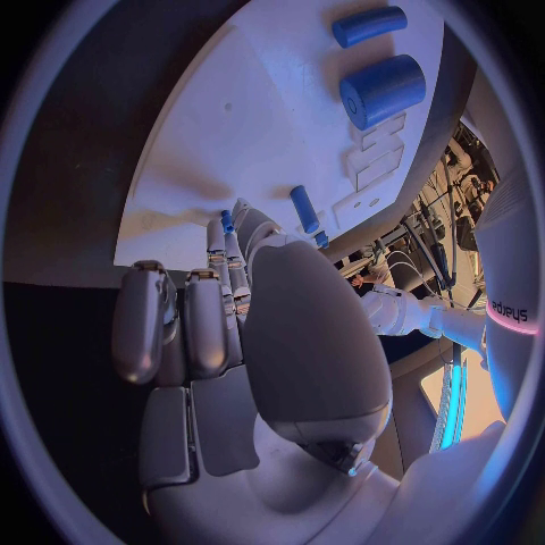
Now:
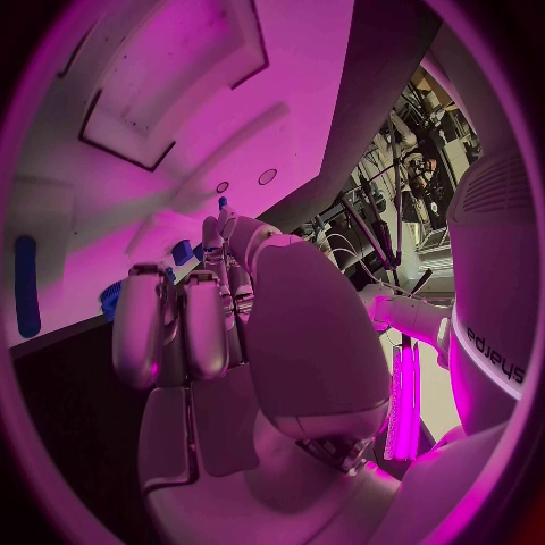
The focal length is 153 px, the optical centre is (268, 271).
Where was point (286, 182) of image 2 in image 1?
[378, 206]
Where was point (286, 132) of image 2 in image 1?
[388, 181]
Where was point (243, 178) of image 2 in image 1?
[365, 202]
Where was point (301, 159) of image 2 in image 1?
[389, 193]
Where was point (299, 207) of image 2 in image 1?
[376, 225]
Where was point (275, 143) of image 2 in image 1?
[383, 186]
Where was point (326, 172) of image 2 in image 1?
[399, 199]
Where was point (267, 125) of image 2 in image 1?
[383, 179]
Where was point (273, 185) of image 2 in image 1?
[373, 207]
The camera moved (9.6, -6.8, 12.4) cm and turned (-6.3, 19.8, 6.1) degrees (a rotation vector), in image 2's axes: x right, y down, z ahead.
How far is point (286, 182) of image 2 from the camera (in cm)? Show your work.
Same point in image 1: (378, 206)
Lens distortion: too large to triangulate
Depth ~ 19.1 cm
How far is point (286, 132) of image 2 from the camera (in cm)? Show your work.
Same point in image 1: (388, 181)
Lens distortion: too large to triangulate
Depth ~ 10.8 cm
